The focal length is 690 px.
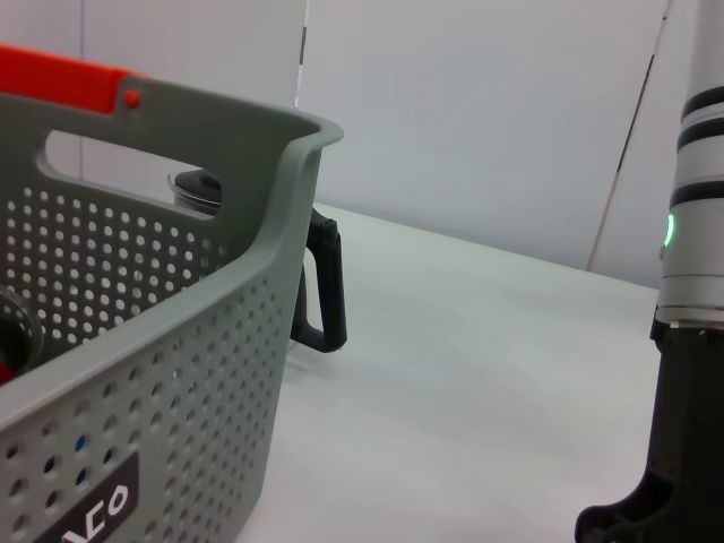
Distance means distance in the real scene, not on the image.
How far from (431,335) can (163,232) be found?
0.278 metres

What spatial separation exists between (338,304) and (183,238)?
0.442 ft

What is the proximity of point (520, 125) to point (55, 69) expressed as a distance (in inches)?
22.00

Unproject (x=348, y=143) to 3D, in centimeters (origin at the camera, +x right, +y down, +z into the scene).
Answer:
(-0.7, -16.7, 86.2)

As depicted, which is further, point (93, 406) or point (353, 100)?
point (353, 100)

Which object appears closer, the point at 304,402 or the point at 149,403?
the point at 149,403

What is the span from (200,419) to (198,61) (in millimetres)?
625

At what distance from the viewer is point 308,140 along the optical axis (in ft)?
0.838

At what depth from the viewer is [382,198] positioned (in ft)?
2.857

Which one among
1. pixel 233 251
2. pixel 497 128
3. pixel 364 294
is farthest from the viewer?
pixel 497 128

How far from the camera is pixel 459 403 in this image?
18.96 inches

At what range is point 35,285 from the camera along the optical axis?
1.292 ft

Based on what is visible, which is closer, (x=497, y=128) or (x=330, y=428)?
(x=330, y=428)

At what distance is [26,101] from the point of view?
361 millimetres

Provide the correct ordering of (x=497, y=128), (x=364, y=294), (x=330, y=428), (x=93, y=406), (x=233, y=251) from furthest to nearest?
(x=497, y=128) → (x=364, y=294) → (x=330, y=428) → (x=233, y=251) → (x=93, y=406)

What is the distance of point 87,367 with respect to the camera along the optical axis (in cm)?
15.7

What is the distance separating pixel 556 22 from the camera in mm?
747

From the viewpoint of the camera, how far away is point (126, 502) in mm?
202

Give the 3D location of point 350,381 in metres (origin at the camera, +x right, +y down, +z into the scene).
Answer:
(-0.003, 0.075, 0.485)

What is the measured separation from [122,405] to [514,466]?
0.971ft

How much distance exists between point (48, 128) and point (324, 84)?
52.4 centimetres

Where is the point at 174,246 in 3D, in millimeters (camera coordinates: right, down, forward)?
(-95, -16, 363)

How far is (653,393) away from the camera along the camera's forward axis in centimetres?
54.1
